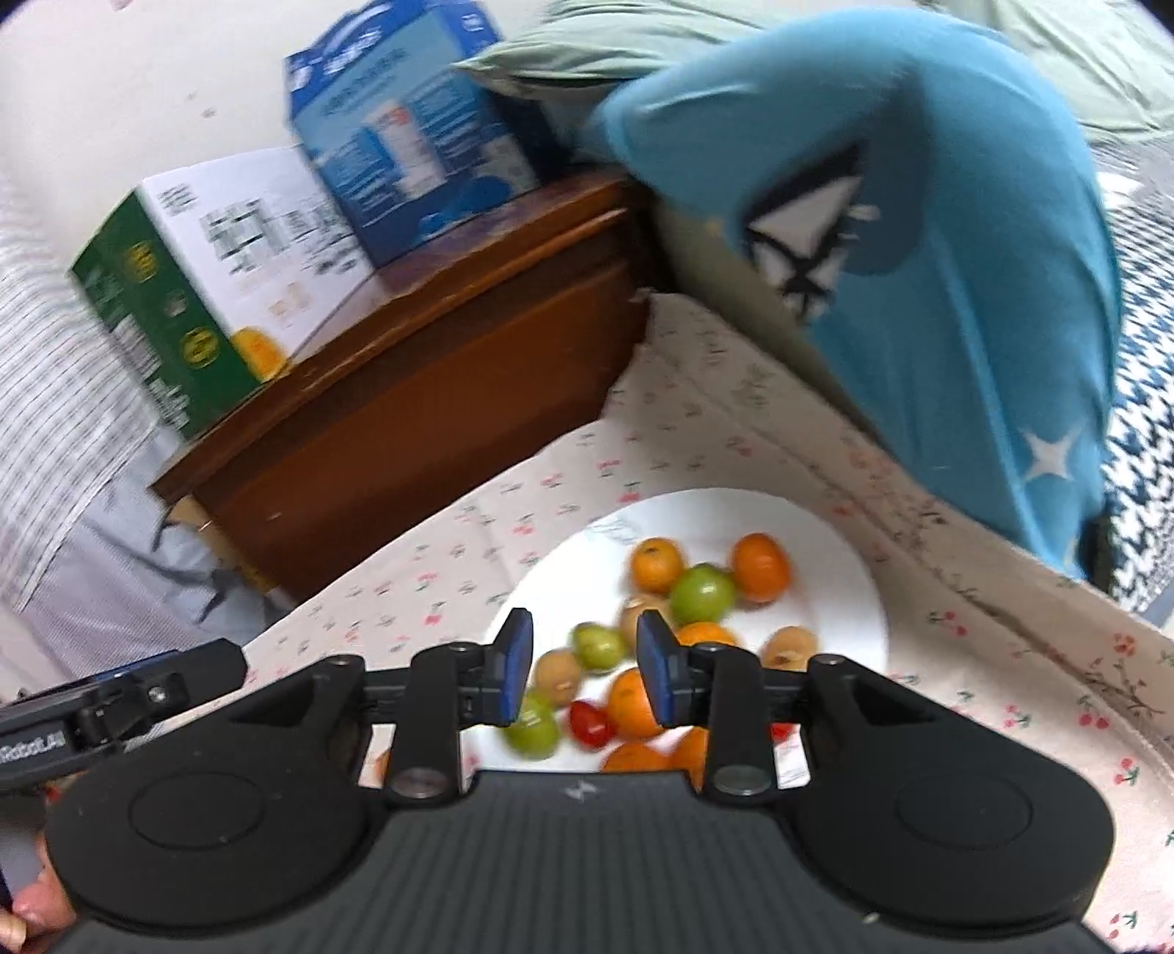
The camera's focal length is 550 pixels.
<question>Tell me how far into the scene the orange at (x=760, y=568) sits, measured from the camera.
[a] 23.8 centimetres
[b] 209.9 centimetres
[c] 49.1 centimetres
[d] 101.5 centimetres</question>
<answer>a</answer>
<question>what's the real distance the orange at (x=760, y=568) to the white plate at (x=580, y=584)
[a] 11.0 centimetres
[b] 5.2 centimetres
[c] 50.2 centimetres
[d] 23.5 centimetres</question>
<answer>a</answer>
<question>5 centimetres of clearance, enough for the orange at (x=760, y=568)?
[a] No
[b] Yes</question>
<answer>b</answer>
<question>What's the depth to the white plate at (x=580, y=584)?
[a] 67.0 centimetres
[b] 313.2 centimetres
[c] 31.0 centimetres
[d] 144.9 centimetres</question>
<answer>c</answer>
